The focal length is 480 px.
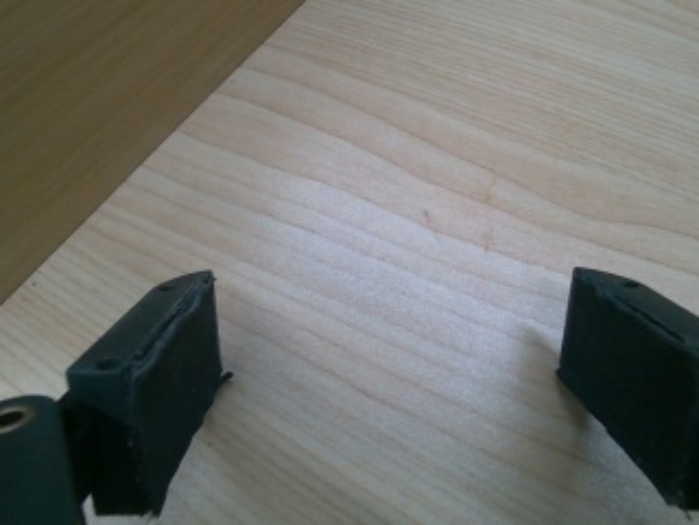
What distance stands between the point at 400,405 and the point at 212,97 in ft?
0.349

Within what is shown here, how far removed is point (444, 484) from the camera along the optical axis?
0.091 metres

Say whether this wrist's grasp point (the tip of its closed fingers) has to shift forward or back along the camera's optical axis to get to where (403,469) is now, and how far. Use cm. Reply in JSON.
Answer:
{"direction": "back", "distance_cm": 2.0}

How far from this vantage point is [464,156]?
133 mm

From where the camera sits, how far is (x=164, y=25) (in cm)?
12.0

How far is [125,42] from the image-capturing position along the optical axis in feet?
0.367

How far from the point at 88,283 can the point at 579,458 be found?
0.115 metres

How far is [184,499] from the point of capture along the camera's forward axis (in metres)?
0.090

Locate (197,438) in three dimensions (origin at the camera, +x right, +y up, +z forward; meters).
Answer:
(-0.031, -0.036, 0.096)

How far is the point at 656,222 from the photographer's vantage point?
121 millimetres

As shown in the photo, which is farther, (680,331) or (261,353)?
(261,353)

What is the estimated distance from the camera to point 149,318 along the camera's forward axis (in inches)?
2.74

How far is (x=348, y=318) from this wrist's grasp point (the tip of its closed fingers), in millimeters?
11

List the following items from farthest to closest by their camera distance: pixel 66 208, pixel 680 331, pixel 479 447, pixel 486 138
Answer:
pixel 486 138 > pixel 66 208 > pixel 479 447 > pixel 680 331

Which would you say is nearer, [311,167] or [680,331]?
[680,331]

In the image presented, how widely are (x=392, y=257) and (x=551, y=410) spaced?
0.049m

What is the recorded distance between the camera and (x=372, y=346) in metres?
0.105

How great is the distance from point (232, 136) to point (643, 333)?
112mm

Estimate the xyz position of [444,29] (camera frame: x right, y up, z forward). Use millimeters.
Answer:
(32, 79, 161)

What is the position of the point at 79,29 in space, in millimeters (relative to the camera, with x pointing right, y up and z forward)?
(-57, 50, 100)

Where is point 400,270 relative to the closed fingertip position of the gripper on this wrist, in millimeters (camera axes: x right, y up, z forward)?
(4, 5, 2)

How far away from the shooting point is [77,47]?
0.334 feet

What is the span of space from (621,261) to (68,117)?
13.4 cm

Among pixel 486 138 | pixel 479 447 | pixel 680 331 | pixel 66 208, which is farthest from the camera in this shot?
pixel 486 138

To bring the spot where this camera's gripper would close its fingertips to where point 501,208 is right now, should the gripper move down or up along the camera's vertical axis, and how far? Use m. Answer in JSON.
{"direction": "up", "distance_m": 0.020}

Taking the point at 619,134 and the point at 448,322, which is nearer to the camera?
the point at 448,322

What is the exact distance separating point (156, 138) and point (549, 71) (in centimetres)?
12.2
